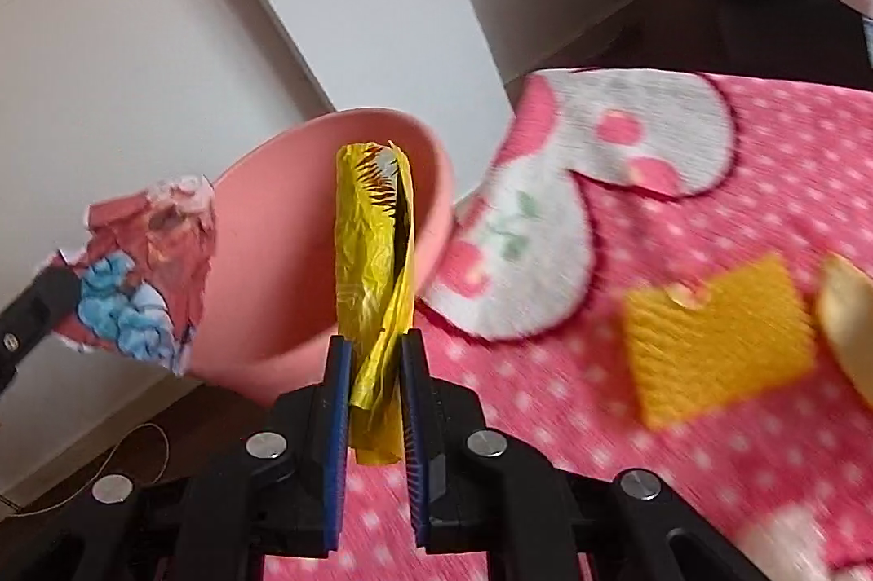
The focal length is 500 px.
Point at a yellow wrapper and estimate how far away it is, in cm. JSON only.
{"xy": [372, 177], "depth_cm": 14.5}
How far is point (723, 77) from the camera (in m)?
0.25
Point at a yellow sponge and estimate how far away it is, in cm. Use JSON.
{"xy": [707, 349], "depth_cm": 16.3}
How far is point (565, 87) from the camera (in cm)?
32.0
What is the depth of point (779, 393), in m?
0.14
